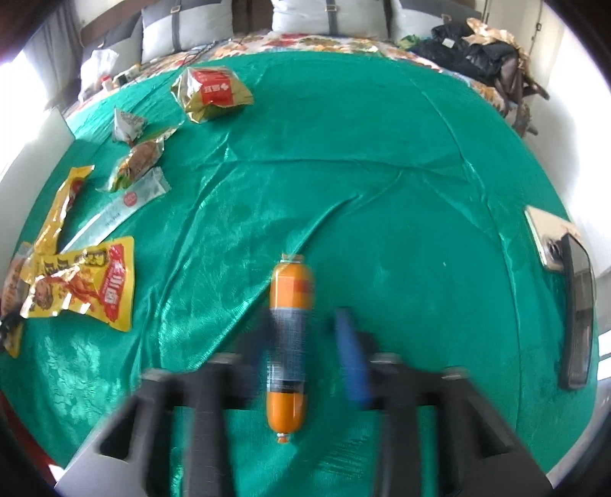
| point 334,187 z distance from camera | 16.7 centimeters. |
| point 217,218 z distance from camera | 15.7 centimeters. |
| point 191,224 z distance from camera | 15.6 centimeters. |
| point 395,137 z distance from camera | 19.9 centimeters. |
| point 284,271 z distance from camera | 12.4 centimeters. |
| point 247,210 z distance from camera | 15.9 centimeters. |
